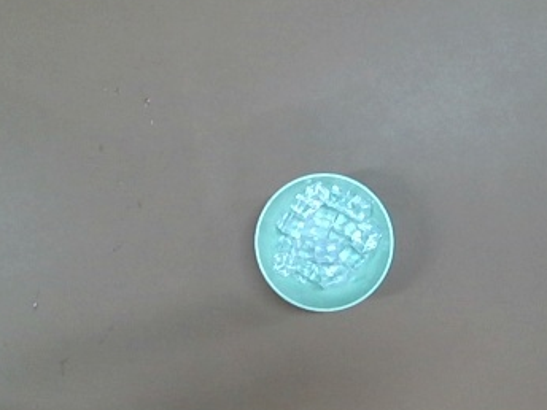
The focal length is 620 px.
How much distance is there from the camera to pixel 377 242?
1.983ft

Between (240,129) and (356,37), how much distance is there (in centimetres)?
15.1

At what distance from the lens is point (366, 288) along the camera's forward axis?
0.597 metres

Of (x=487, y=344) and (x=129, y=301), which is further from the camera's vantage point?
(x=129, y=301)

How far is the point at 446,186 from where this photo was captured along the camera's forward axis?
626mm

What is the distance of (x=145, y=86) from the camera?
26.18 inches

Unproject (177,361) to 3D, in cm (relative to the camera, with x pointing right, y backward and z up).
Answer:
(-10.3, -67.0, -17.0)

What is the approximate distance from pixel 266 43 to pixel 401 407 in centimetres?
40.8

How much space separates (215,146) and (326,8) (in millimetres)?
180

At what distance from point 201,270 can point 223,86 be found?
193 millimetres

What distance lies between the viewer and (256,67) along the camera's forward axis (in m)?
0.649

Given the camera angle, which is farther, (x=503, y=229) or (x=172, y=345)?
(x=172, y=345)

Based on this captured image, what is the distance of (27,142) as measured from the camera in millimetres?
684

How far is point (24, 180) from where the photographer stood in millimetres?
686

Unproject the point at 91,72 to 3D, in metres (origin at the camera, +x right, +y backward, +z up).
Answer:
(-0.185, -0.672, 0.135)

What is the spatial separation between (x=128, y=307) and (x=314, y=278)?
20.7 cm

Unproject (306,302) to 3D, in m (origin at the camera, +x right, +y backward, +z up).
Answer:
(0.033, -0.609, -0.098)

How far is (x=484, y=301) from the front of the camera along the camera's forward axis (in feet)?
2.048

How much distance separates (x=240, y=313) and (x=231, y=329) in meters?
0.020

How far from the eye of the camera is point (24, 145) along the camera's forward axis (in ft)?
2.245
